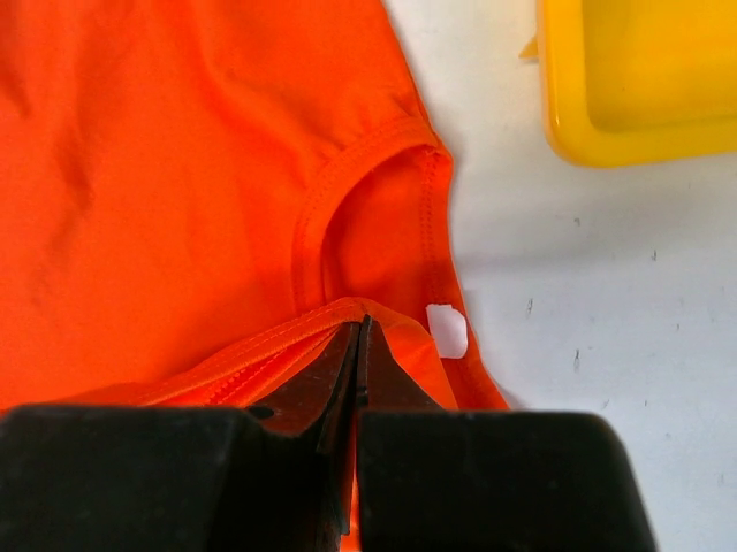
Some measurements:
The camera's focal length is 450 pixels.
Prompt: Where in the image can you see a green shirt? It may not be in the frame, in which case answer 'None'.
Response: None

Prompt: Give a pixel on the white neck label, and its distance along the optical axis in millimetres. It may not be in the frame, in which case answer 'None'.
Response: (448, 331), 222 millimetres

